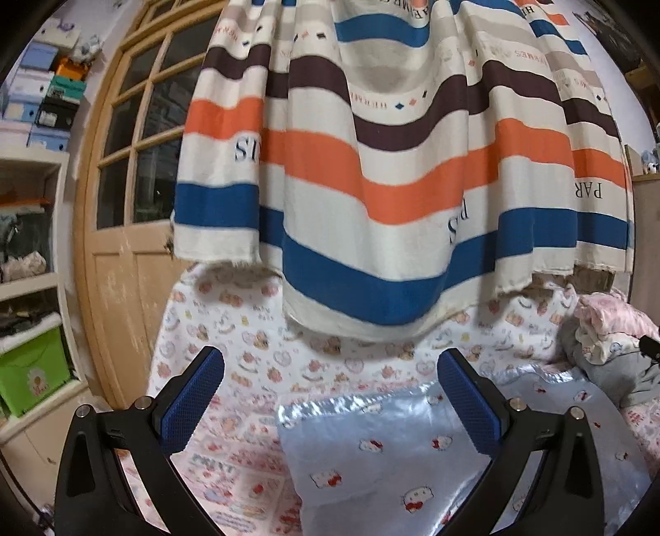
What's the z-distance of pixel <383, 201> from the camera in centimetres? Number only. 34.1
I'm wondering how far the striped curtain at pixel <392, 186> is from pixel <401, 160>. I need it in centimetres. Number only. 5.0
In the actual world, pixel <145, 338> is how far from the wooden door at pixel <120, 206> in centimetres? Number only. 48.1
Need the farther of the striped curtain at pixel <392, 186> and the wooden door at pixel <120, 206> from the camera. wooden door
Looking at this photo, what's the depth of pixel <372, 436> in centimetres? Number only. 26.1
Verify: pixel <401, 160> has smaller depth from the camera than pixel <158, 165>. (Y/N) Y
